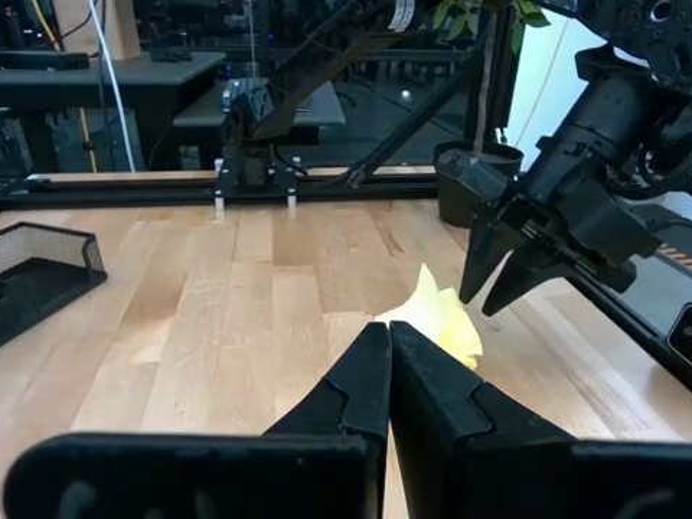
Where along the depth axis is the surface at <415, 449>, counting from the camera in centimeters? -> The surface at <415, 449> lies at roughly 7.6 centimeters from the camera.
Would you say the surface at <116, 388> lies more than 70 centimeters from where the camera is? -> no
When you look at this picture and think about how far things are from the camera, which would you say is nearer, the surface at <107, 245> or the surface at <142, 423>? -> The nearer to the camera, of the surface at <107, 245> and the surface at <142, 423>, is the surface at <142, 423>.
Is the surface at <336, 394> more remote from the camera than the surface at <281, 103>? -> no
How far from the camera would you say the surface at <475, 25> is in centimeters? -> The range from the camera to the surface at <475, 25> is 60.1 centimeters.
Give me the direct distance from the surface at <336, 394> to the surface at <415, 449>. [centimeters] -> The surface at <415, 449> lies at a distance from the surface at <336, 394> of about 1.9 centimeters.
How far is the surface at <107, 245> from the surface at <116, 388> in centimeters? -> Straight-line distance, the surface at <107, 245> to the surface at <116, 388>: 27.3 centimeters.
